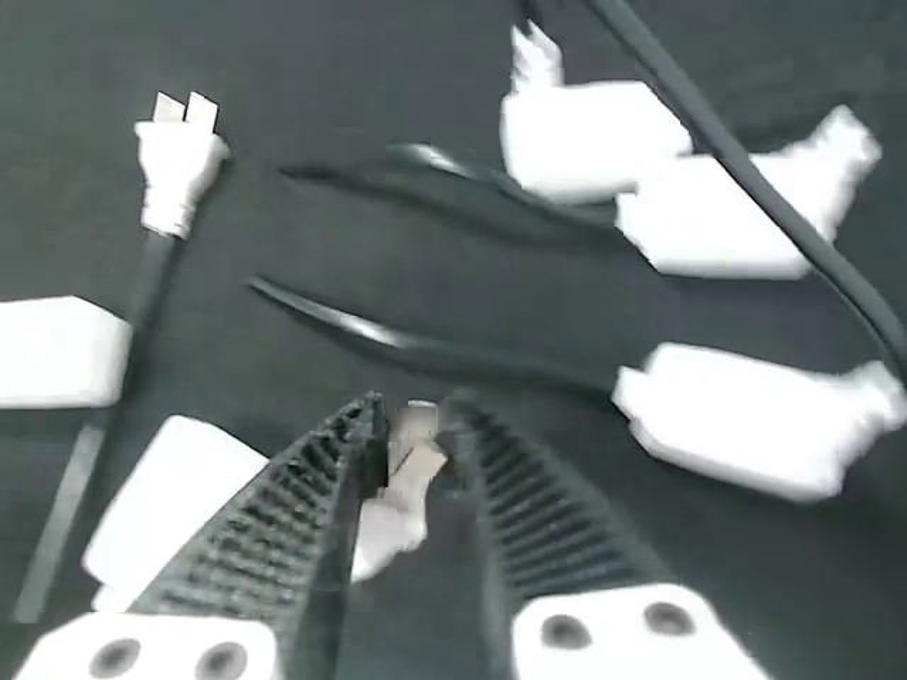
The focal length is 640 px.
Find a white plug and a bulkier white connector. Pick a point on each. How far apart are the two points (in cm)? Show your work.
White plug: pixel (690, 220), depth ≈ 19.3 cm
Bulkier white connector: pixel (180, 152), depth ≈ 22.6 cm
Offset in the image plane ≈ 16.9 cm
Depth offset = 22.6 - 19.3 = 3.3 cm
Straight-line distance = √(offset in the image plane² + depth offset²) = √(16.9² + 3.3²) = 17.2 cm
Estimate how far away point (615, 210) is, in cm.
21.2
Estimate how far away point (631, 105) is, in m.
0.20
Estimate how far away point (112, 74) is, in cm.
25.3
